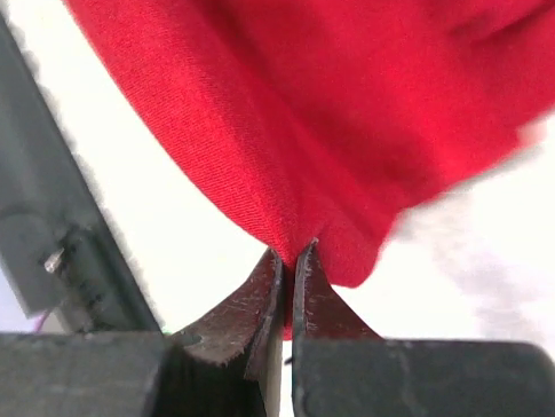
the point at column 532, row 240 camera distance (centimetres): 21.1
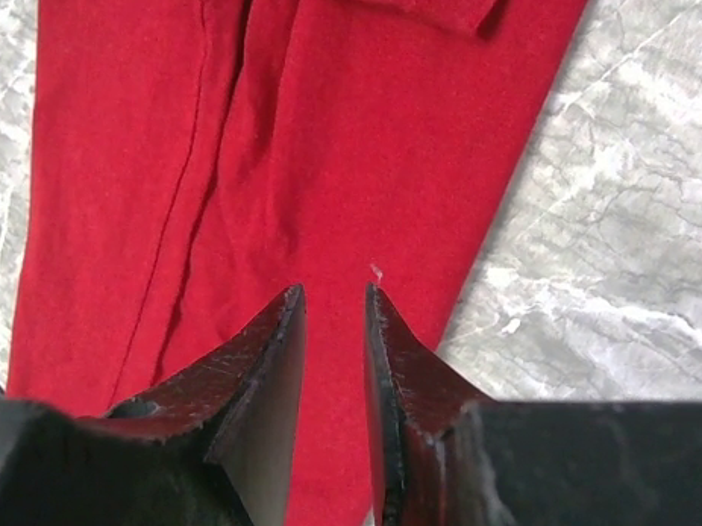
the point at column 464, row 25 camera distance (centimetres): 19.1
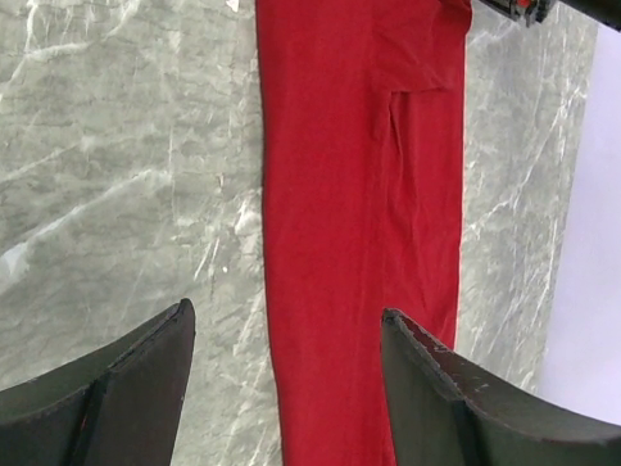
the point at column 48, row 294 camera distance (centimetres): 24.6
